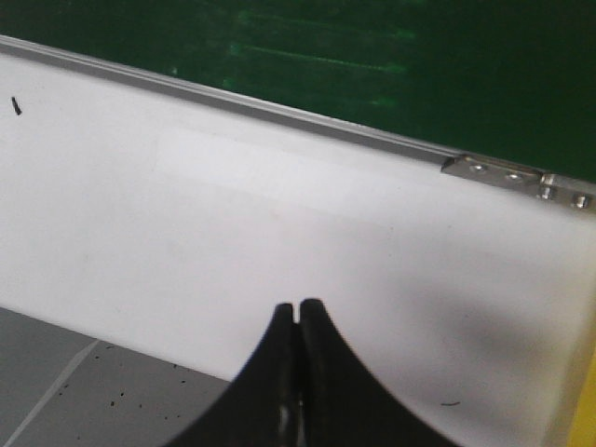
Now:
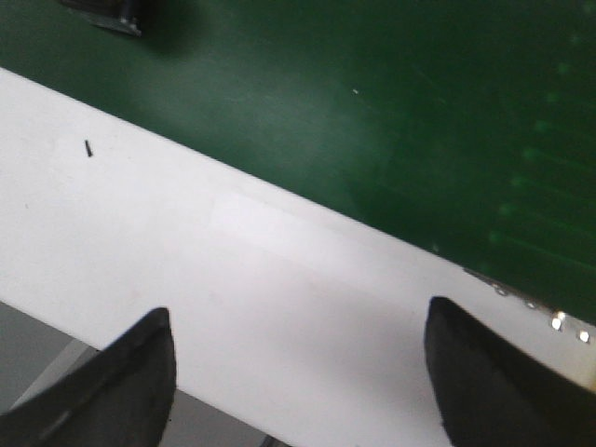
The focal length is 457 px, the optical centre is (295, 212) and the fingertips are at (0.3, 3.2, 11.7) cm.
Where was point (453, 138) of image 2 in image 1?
out of view
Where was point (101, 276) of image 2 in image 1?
[46, 243]
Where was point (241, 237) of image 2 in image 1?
[192, 176]
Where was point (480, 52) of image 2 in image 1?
out of view
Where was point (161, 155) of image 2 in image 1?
[94, 100]
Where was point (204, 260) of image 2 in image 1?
[155, 207]
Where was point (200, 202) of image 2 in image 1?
[142, 144]
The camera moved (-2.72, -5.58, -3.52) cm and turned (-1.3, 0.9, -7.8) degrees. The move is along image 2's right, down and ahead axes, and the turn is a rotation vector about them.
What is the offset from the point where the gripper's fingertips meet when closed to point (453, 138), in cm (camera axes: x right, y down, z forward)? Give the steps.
In image 1: out of view, so can't triangulate
Depth by eye ≈ 23.5 cm
Right of the camera = (x - centre x) × depth / focal length = (453 - 295) × 23.5 / 457 = 8.1 cm
Down from the camera = (y - centre y) × depth / focal length = (138 - 212) × 23.5 / 457 = -3.8 cm
From the fingertips = (right, down, depth) - fingertips = (8.1, -3.8, 23.5) - (0.3, 3.2, 11.7) = (7.8, -7.0, 11.8) cm
Between the fingers? no
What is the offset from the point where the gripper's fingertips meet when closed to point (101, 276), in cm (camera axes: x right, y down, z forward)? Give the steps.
In image 1: (46, 243)
Lens distortion: small
Without the rotation = (46, 243) rotated by (1.3, -0.9, 7.8) degrees = (36, 198)
Disparity in y = 198 - 276 = -78 px
Pixels from centre = 198 - 212 = -14 px
Depth = (focal length × move down - pixels from centre × move ahead) / disparity = (457 × (-5.58) - (-14) × (-3.52)) / (-78) = (-2550.06 - 49.28) / (-78) = -2599.34 / (-78) = 33.3 cm
Right of the camera ≈ -14.0 cm
Down from the camera ≈ 4.6 cm
From the fingertips = (right, down, depth) - fingertips = (-14.0, 4.6, 33.3) - (0.3, 3.2, 11.7) = (-14.3, 1.4, 21.6) cm
Between the fingers? no
